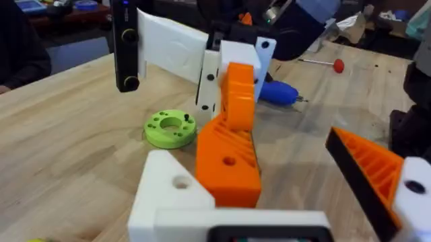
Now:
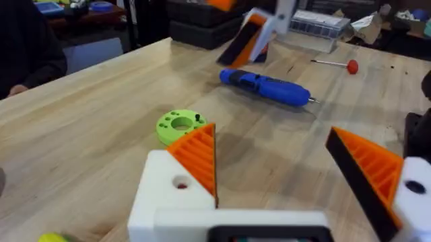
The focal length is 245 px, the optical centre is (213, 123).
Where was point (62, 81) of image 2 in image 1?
[46, 81]
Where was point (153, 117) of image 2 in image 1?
[141, 117]
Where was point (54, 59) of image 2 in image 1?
[37, 59]
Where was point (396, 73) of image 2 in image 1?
[380, 72]
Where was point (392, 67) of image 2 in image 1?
[376, 66]
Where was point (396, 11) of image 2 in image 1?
[379, 12]
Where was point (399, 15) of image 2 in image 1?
[381, 15]
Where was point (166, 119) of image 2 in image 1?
[155, 119]
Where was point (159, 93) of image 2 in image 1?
[147, 93]
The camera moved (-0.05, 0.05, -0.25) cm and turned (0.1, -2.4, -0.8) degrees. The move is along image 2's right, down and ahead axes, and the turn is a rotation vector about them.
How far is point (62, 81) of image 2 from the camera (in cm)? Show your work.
Same point in image 1: (46, 81)
Lens distortion: small
Corrected for the turn = (46, 81) rotated by (-0.1, 2.4, 0.8) degrees = (61, 80)
Shift in x = 61 - 62 = -1 px, too small to triangulate
Depth by eye ~ 56.8 cm
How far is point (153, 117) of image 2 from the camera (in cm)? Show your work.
Same point in image 1: (141, 117)
Lens distortion: small
Corrected for the turn = (141, 117) rotated by (-0.1, 2.4, 0.8) degrees = (152, 117)
Shift in x = 152 - 153 = -1 px, too small to triangulate
Depth by eye ~ 47.3 cm
